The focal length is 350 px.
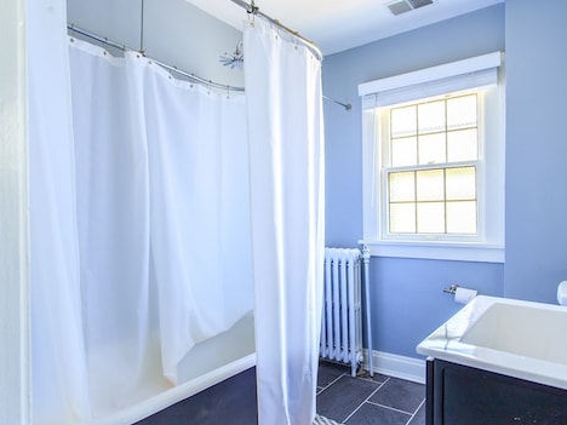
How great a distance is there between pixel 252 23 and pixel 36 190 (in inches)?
42.9

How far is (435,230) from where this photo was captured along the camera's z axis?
7.91ft

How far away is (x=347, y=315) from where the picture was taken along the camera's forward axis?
253cm

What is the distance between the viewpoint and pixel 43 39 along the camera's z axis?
1186 mm

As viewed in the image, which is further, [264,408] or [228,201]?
[228,201]

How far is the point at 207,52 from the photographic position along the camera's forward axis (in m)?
2.39

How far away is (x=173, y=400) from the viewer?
4.50 ft

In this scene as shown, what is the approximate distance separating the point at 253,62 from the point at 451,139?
4.94 feet

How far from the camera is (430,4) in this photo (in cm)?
212

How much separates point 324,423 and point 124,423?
3.84 ft

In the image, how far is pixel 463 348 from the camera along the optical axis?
911mm

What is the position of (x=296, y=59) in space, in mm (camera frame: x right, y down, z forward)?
(69, -782, 1776)

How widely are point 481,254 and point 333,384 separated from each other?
1323 mm

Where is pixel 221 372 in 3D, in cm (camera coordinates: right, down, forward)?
(-27, 70, 155)

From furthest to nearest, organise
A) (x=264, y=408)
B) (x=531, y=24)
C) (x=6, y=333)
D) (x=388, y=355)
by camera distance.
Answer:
1. (x=388, y=355)
2. (x=531, y=24)
3. (x=264, y=408)
4. (x=6, y=333)

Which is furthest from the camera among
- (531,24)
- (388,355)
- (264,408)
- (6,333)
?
(388,355)

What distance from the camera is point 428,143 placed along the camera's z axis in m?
2.43

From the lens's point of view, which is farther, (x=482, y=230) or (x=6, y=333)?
(x=482, y=230)

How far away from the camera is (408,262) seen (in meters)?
2.45

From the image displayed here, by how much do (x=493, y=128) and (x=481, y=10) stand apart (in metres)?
0.76

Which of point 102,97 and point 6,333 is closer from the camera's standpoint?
point 6,333

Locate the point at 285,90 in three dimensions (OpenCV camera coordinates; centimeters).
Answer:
(1, -62, 175)

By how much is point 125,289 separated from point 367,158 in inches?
72.3
